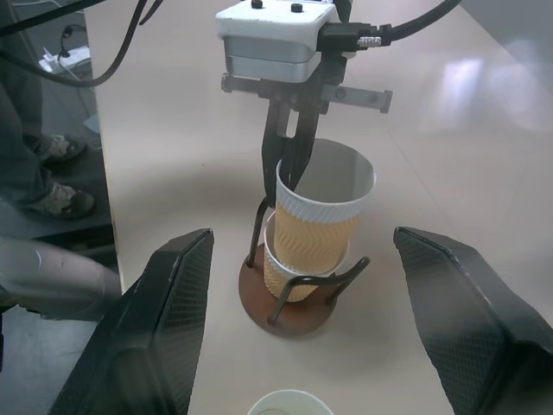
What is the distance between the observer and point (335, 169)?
25.5 centimetres

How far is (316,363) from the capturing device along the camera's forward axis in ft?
1.040

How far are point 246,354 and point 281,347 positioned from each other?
0.108 feet

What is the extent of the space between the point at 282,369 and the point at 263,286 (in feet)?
0.257

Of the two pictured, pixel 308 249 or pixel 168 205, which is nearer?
pixel 308 249

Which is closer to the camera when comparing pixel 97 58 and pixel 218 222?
pixel 218 222

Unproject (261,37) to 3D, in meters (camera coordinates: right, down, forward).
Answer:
(-0.005, -0.072, 0.144)

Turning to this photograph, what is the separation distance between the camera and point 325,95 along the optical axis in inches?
7.70

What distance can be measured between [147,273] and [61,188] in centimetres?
117.0

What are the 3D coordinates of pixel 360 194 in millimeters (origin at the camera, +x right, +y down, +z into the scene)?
(64, -9, 245)

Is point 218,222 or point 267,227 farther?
point 218,222

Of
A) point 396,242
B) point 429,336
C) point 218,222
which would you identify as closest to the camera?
point 429,336

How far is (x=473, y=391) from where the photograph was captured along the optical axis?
67 mm

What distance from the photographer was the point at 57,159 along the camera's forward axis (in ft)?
3.716

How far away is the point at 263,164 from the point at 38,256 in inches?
13.96

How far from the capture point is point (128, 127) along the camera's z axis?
0.439 metres

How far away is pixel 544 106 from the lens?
0.607 metres

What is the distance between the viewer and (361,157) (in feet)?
0.776

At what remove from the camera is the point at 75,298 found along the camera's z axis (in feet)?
1.635

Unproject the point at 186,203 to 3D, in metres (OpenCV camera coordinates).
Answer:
(-0.098, -0.004, 0.390)

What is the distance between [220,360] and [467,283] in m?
0.283

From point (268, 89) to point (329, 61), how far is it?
0.043 metres

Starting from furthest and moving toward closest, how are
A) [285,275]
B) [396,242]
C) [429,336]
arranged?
[285,275] → [396,242] → [429,336]
